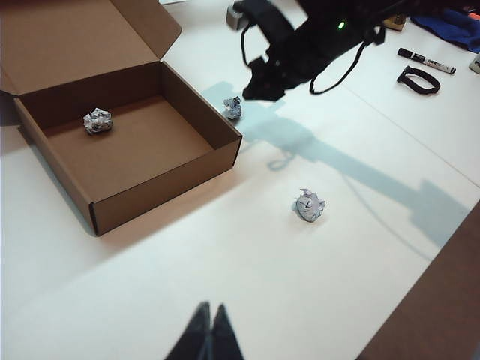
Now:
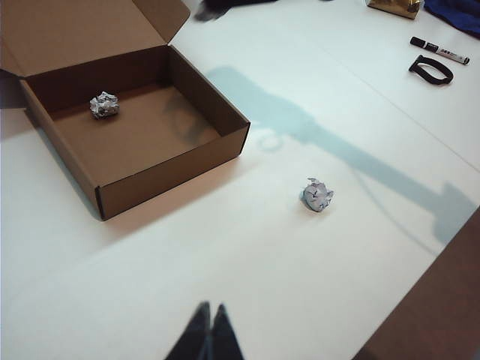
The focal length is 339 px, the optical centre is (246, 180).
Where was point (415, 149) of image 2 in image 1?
[404, 158]
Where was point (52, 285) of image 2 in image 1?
[46, 302]
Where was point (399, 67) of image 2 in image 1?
[387, 77]
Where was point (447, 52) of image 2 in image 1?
[434, 62]
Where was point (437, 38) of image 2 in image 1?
[424, 49]
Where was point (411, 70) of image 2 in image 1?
[399, 80]
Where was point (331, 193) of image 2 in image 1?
[324, 203]
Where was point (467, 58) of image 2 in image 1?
[453, 68]
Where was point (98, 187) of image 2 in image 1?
[92, 203]
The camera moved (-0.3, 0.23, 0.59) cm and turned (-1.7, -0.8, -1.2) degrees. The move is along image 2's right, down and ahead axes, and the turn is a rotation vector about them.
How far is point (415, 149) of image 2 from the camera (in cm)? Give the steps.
Same point in image 1: (404, 158)
Lens distortion: small
Without the rotation = (404, 158) rotated by (1.7, 0.8, 1.2) degrees = (411, 151)
Shift in x = 411 − 415 = -4 px, too small to triangulate
Depth ≈ 58.8 cm
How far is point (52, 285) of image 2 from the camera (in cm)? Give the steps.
Same point in image 1: (46, 302)
Lens distortion: small
Without the rotation = (46, 302) rotated by (1.7, 0.8, 1.2) degrees = (52, 286)
Shift in y = 286 − 285 = 1 px, too small to triangulate
Depth ≈ 33.5 cm
